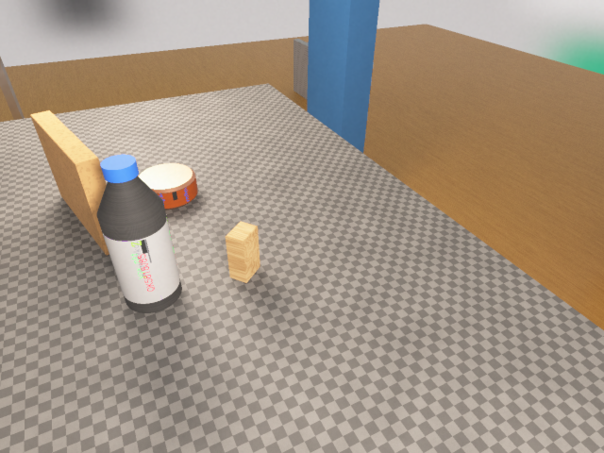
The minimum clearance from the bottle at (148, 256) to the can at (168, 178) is 0.13 meters.
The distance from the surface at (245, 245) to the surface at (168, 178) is 0.22 meters.
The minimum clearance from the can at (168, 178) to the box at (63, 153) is 0.06 meters.
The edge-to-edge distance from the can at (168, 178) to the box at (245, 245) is 0.16 meters.
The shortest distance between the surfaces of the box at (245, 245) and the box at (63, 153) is 0.15 meters.
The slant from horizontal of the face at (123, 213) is 61 deg.
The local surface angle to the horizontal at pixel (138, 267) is 90 deg.
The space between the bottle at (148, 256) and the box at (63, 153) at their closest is 0.07 meters.
